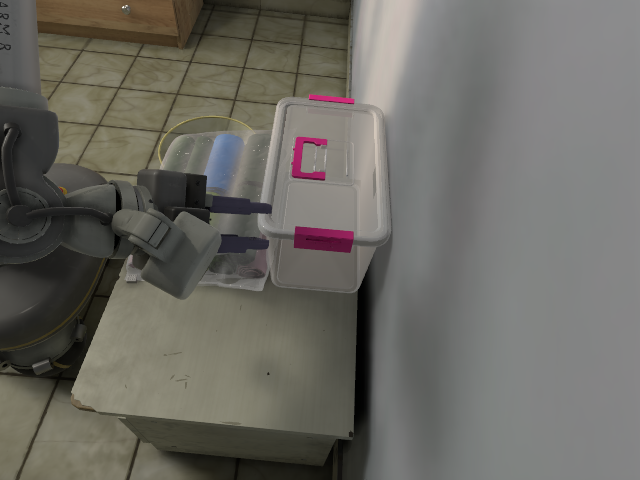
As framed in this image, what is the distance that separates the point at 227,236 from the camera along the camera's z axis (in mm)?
457

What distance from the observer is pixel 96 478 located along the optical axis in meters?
0.95

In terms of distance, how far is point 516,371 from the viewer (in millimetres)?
237

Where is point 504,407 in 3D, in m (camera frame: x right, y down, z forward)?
(0.103, 0.094, 0.247)

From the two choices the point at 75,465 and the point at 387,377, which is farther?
the point at 75,465

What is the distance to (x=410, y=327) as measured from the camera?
18.45 inches

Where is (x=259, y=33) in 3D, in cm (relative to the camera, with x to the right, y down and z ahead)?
(-28.2, -96.4, 206.1)

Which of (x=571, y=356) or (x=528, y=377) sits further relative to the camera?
(x=528, y=377)

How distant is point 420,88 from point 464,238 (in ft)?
0.87

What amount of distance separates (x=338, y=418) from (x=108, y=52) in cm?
186.8

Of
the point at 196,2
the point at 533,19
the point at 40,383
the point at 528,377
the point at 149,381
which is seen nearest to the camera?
the point at 528,377

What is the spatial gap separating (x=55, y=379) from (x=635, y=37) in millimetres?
1239

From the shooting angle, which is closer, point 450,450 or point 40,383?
point 450,450

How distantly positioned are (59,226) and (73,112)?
5.082 feet

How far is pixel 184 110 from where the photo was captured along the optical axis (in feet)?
5.54

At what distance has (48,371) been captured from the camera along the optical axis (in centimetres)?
98.6

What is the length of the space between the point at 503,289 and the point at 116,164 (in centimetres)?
149.4

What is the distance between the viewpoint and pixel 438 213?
40.7cm

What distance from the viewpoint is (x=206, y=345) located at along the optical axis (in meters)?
0.69

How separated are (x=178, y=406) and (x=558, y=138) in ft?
1.95

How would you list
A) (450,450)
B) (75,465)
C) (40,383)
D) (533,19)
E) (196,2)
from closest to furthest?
(533,19) < (450,450) < (75,465) < (40,383) < (196,2)

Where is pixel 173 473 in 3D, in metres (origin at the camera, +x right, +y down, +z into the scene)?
(-0.320, 0.509, 0.964)

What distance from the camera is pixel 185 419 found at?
2.030 ft
